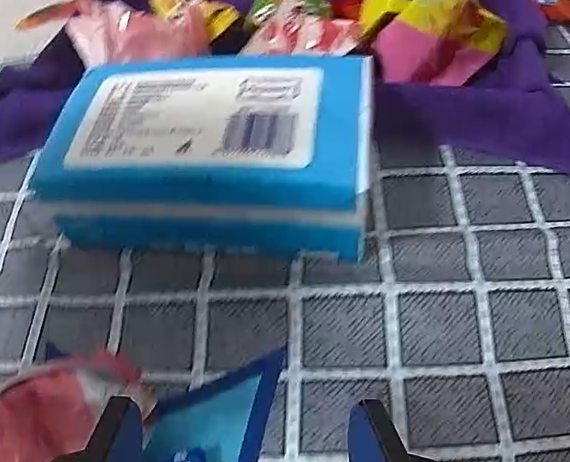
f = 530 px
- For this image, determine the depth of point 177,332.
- 9.2 inches
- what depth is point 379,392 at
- 8.1 inches
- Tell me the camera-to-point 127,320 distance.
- 9.4 inches
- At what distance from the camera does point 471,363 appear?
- 8.3 inches
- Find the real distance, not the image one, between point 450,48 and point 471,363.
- 7.4 inches
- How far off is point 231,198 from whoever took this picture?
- 8.7 inches
